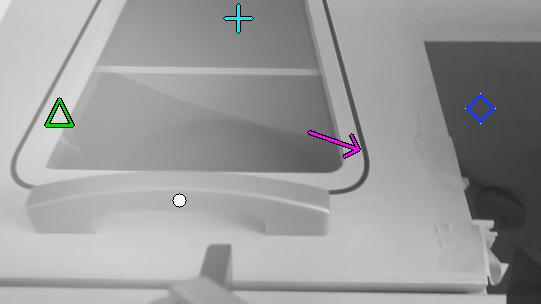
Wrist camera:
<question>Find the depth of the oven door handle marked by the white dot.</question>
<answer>Depth: 20.3 cm.</answer>
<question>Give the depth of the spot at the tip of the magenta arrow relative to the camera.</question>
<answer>Looks like 25.3 cm.</answer>
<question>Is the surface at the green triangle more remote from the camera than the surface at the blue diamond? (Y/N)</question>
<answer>N</answer>
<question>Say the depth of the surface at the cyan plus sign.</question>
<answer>It's about 34.6 cm away.</answer>
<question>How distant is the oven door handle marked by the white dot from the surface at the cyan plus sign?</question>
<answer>roughly 17.9 cm</answer>
